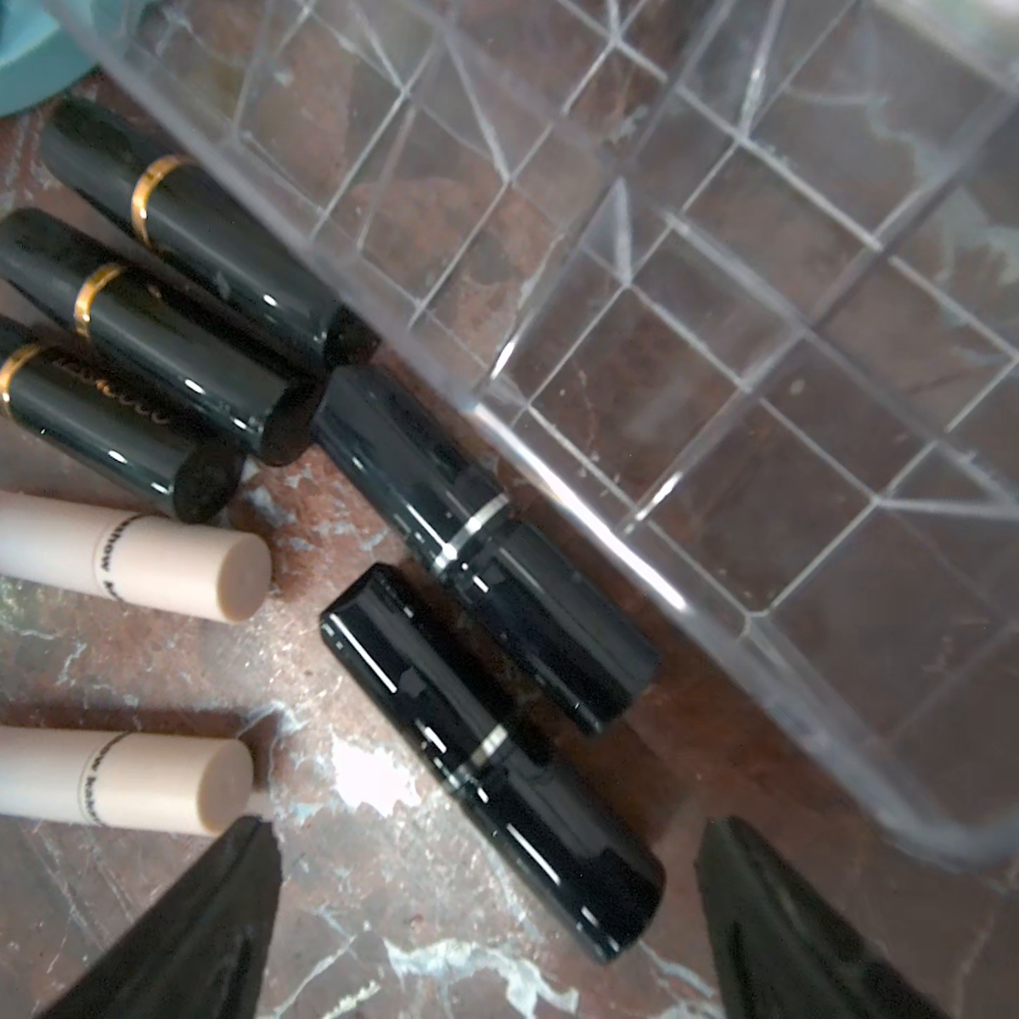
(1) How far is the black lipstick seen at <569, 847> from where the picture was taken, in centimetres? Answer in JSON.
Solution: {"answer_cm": 9.9}
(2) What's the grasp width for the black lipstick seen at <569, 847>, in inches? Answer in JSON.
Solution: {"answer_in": 0.7}
